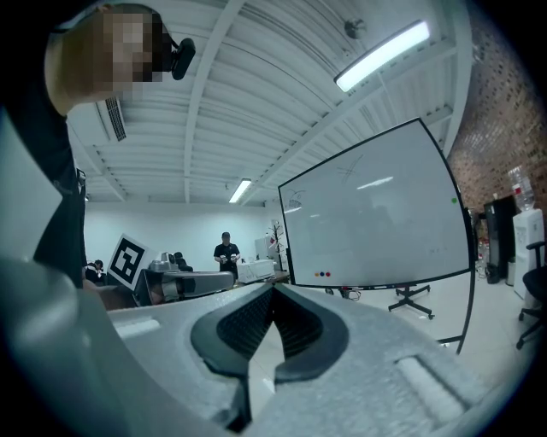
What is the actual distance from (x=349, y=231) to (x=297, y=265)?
482 millimetres

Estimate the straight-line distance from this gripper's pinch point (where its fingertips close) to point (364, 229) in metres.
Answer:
0.789

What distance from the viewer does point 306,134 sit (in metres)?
1.949

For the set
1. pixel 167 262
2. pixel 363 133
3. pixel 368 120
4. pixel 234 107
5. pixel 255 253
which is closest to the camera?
pixel 167 262

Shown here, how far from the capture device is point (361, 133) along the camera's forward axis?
1.945 m

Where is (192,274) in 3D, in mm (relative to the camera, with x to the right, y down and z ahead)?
(-120, 80, 164)

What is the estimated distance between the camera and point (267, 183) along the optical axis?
3192 mm

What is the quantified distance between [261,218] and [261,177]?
168.5cm

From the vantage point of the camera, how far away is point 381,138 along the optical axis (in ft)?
1.919

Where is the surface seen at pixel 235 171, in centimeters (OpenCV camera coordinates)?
(-86.8, -109.3, 272.7)

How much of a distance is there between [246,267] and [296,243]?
905 mm

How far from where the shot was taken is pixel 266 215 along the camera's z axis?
4.645 meters

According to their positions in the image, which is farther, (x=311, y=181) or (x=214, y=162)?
(x=214, y=162)

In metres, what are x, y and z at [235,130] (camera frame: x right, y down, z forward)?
(-0.590, -1.367, 1.695)

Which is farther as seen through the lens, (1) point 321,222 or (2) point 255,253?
(2) point 255,253

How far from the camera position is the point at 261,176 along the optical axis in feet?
10.188

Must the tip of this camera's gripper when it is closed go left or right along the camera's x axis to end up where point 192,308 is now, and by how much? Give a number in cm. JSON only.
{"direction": "left", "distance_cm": 3.9}

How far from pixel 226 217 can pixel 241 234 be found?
698mm

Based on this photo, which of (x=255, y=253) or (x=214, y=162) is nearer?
(x=214, y=162)

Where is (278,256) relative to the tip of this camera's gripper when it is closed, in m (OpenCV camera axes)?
(0.111, 0.940, 3.331)

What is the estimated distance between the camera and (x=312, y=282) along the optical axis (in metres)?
0.904

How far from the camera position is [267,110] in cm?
145.9

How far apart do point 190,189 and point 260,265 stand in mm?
2835

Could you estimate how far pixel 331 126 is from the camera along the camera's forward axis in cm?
163.8

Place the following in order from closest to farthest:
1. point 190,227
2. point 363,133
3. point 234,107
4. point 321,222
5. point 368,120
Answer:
1. point 321,222
2. point 234,107
3. point 368,120
4. point 363,133
5. point 190,227

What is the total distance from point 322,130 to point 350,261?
6.367 ft

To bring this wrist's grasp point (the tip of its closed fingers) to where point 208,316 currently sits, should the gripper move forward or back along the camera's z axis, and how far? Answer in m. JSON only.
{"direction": "back", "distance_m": 0.051}
